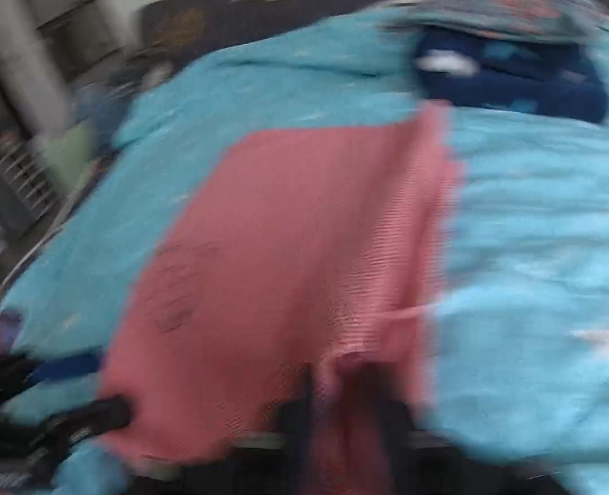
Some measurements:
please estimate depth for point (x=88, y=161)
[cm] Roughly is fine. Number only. 115
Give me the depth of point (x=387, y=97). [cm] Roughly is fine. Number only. 36
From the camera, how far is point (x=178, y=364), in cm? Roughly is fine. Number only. 17
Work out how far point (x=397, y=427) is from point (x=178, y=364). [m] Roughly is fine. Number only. 0.13
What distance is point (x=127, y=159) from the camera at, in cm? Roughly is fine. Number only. 93
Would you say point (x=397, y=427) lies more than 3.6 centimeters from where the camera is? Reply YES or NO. YES
